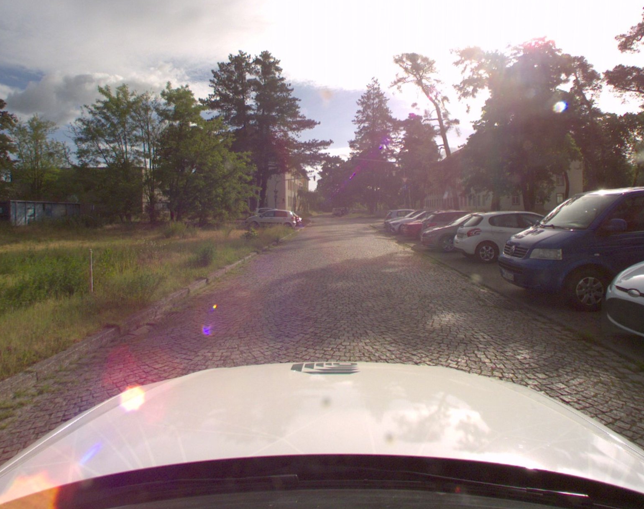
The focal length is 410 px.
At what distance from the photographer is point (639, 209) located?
745 cm

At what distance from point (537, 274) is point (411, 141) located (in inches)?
2461

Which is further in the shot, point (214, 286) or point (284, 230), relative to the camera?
point (284, 230)

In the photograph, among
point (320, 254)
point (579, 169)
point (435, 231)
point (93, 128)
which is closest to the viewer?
point (320, 254)

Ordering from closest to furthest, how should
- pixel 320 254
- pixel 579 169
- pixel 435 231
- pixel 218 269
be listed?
pixel 218 269 < pixel 320 254 < pixel 435 231 < pixel 579 169

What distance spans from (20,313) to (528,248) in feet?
25.3

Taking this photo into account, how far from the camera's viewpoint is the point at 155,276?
828 cm

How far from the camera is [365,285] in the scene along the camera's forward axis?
26.9ft

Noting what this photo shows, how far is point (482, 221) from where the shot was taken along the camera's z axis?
11.6 m

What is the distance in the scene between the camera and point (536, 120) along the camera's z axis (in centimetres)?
3034

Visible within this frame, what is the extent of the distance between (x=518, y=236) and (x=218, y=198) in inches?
848

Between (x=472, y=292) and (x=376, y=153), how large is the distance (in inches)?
2410

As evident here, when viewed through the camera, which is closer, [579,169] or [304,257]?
[304,257]

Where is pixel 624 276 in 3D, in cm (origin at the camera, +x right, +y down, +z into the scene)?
(376, 26, 512)

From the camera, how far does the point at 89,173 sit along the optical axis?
2748cm

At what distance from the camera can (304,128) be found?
49.1 meters

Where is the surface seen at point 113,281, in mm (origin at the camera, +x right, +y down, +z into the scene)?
(-3706, 458, 7305)

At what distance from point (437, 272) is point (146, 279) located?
6.70 m

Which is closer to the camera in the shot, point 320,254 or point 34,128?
point 320,254

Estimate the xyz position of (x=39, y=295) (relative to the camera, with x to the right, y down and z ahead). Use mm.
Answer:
(-4210, 579, 6129)

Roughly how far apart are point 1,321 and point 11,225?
18.8 m

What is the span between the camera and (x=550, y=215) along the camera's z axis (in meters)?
7.96

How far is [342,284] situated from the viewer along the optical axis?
8.29 m
